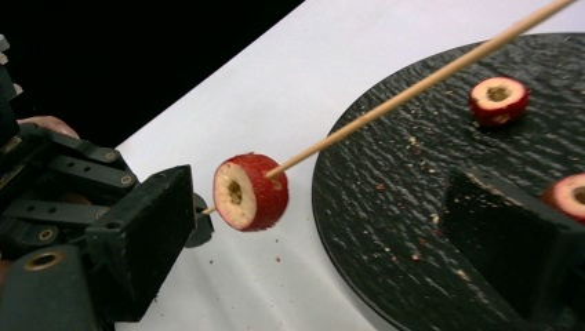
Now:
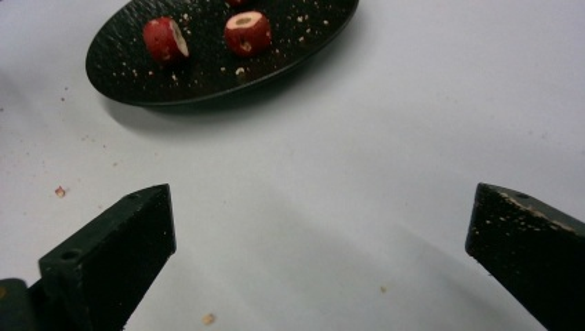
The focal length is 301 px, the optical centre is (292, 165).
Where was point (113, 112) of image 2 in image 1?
[365, 312]
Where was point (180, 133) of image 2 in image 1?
out of view
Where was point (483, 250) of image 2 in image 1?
on the gripper
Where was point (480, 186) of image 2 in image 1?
on the gripper
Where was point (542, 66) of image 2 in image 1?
out of view
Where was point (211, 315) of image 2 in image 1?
out of view
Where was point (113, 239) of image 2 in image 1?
on the gripper
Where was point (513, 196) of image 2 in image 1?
on the gripper
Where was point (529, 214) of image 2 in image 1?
on the gripper
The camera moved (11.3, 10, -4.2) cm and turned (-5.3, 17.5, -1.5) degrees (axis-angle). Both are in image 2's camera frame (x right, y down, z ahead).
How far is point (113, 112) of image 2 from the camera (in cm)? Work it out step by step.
Match in image 1: (365, 312)
Lens distortion: small
Without the rotation = (365, 312) rotated by (5.3, -17.5, 1.5) degrees = (267, 276)
Parallax in y = 276 - 112 = 164 px
Pixels from centre = 276 - 165 = 111 px
Depth = (focal length * move down - pixels from centre * move ahead) / parallax = (301 * 10 - 111 * (-4.2)) / 164 = (3010 - (-466.2)) / 164 = 3476.2 / 164 = 21.2 cm
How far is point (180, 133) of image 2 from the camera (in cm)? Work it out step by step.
Match in image 1: out of view, so can't triangulate
Depth: about 18.5 cm
